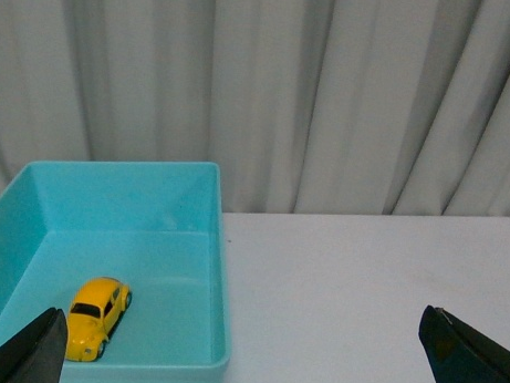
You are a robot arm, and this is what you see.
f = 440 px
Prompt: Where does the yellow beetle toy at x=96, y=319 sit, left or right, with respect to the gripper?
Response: left

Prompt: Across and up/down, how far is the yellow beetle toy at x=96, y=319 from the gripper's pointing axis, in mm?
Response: 97 mm to the left, then 201 mm down

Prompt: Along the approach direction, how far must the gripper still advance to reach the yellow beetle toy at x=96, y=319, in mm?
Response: 214 mm

